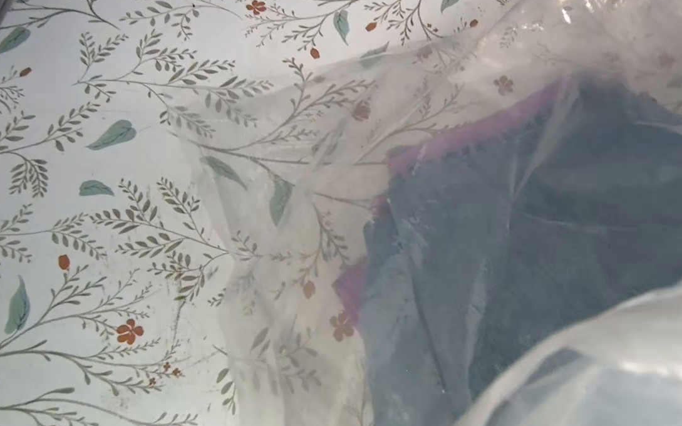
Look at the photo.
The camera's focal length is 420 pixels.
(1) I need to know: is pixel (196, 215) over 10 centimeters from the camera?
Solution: Yes.
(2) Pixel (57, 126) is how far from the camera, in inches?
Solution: 14 inches.
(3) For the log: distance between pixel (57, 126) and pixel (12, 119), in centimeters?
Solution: 3 centimeters.
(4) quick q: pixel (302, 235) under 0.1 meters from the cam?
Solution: No.
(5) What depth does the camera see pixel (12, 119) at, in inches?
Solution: 14 inches.
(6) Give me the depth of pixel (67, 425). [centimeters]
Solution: 28 centimeters.
